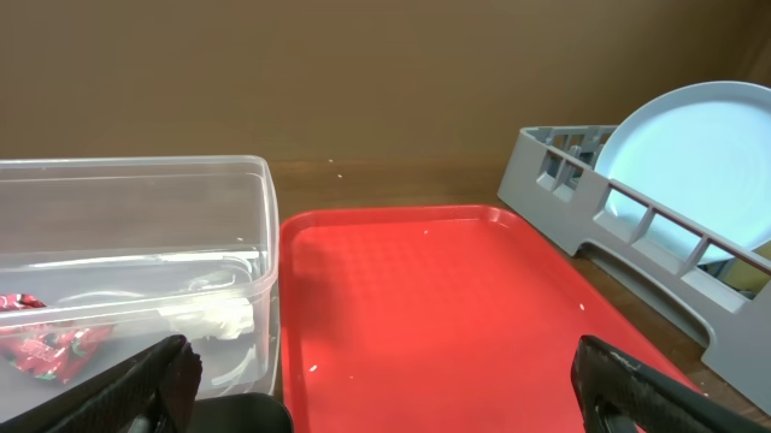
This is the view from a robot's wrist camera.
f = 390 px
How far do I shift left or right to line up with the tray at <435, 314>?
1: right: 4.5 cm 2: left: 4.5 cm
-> 1
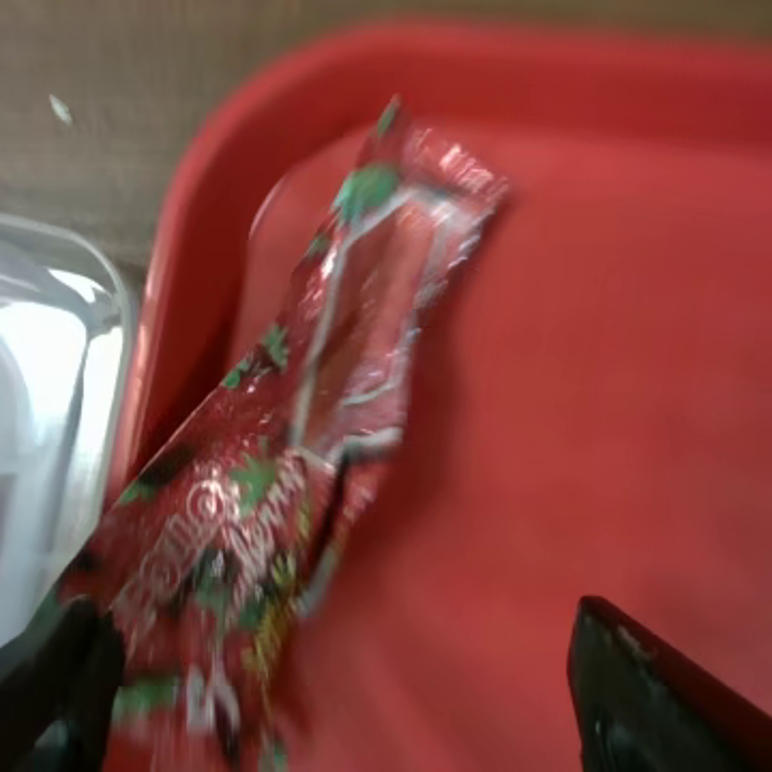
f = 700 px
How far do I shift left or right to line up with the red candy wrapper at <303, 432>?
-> left: 0.7 cm
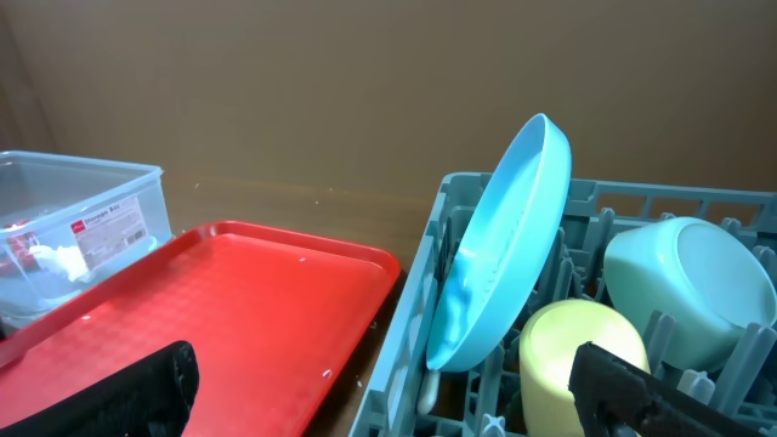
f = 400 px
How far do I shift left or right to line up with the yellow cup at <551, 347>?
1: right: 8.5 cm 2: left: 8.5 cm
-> 1
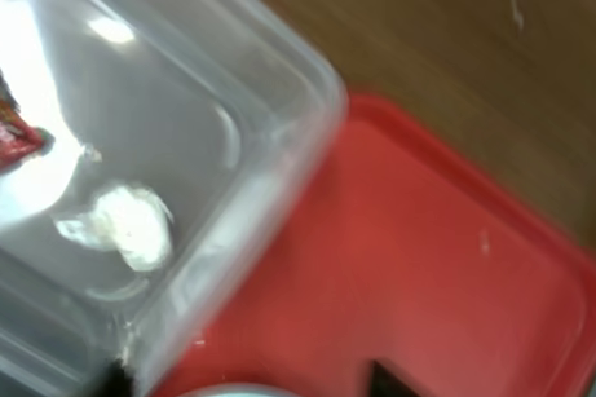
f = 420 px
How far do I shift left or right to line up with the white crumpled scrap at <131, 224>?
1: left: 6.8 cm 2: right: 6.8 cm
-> 1
